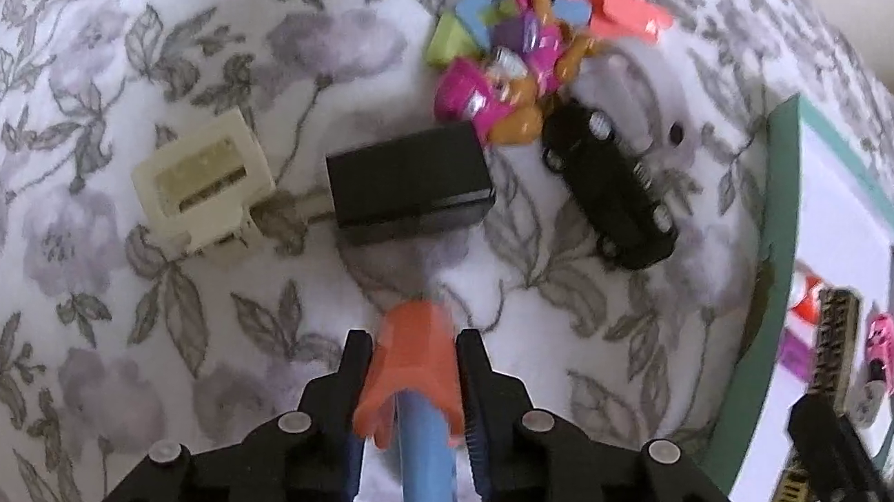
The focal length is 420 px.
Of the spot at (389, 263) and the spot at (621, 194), the spot at (389, 263) is lower.
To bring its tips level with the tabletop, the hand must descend 0.027 meters.
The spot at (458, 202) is 0.038 meters above the tabletop.
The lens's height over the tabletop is 0.162 meters.
